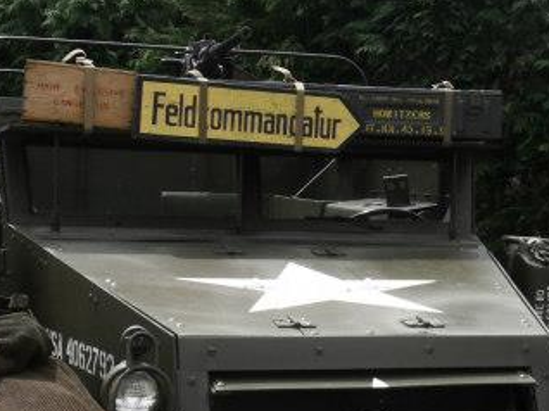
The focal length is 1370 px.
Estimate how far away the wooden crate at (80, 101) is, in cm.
410.2
